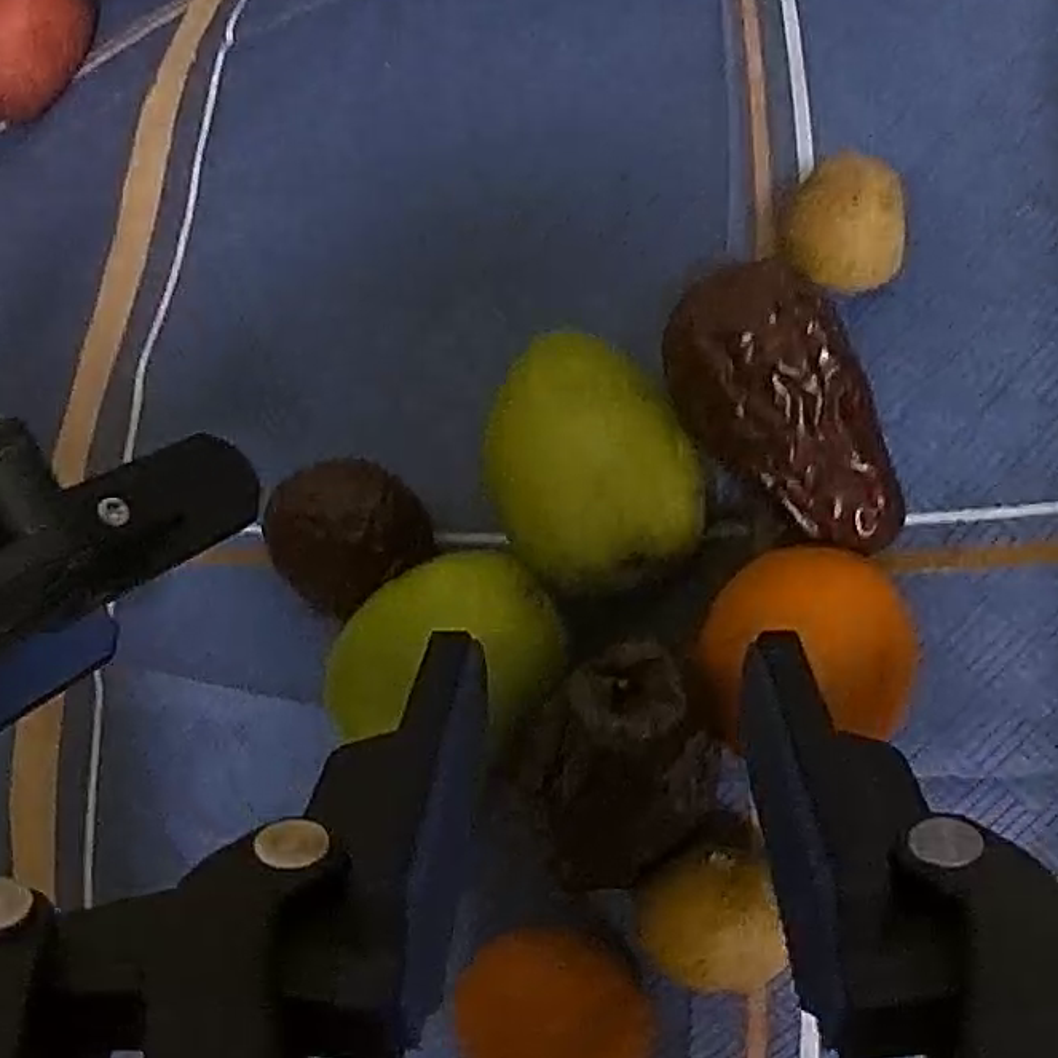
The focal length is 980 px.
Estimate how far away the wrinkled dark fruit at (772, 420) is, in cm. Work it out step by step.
Physical size ≈ 2.9 cm
Endpoints: (705, 449), (865, 381)
Size in the image = sqrt((865 - 705)^2 + (449 - 381)^2) = 174 px
Distance from the camera = focal length * physical size / size in the image = 980 * 2.9 / 174 = 16.3 cm
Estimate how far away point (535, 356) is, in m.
0.174
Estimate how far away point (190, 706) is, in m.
0.222
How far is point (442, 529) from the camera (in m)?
0.205
